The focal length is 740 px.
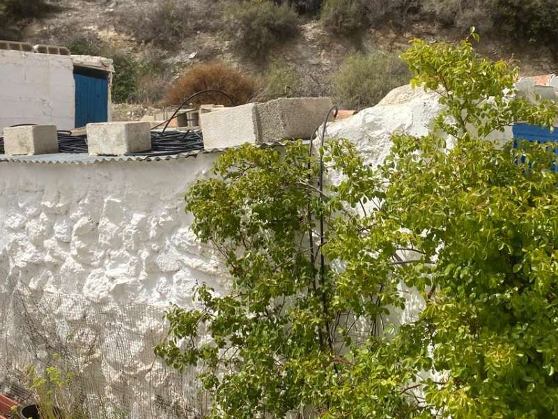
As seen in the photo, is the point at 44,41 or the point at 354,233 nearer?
the point at 354,233

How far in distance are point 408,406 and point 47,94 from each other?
8.82m

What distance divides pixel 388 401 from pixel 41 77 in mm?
8850

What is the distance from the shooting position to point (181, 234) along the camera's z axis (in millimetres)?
4618

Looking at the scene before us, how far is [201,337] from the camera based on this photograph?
4.53 m

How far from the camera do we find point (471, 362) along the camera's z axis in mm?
2776

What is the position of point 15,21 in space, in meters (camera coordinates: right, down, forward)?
(-8.61, -6.16, 23.33)

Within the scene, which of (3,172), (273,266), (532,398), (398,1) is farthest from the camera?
(398,1)

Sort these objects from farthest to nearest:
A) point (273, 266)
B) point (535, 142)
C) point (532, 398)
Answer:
1. point (273, 266)
2. point (535, 142)
3. point (532, 398)

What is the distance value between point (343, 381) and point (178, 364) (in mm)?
1197

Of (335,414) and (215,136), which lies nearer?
(335,414)

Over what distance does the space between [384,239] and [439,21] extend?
19.6 meters

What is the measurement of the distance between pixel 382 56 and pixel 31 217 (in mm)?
13642

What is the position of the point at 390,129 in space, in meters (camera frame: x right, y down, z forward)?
(0.55, -0.40, 3.74)

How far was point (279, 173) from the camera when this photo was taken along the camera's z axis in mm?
3879

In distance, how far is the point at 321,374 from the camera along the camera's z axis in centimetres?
350

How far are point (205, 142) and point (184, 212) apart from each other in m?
0.48

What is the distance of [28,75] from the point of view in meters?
10.5

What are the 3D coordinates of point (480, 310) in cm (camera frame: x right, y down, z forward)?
(77, 39, 296)

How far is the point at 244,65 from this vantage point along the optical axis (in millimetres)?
20984

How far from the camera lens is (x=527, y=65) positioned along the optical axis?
20861 mm

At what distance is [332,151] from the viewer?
146 inches
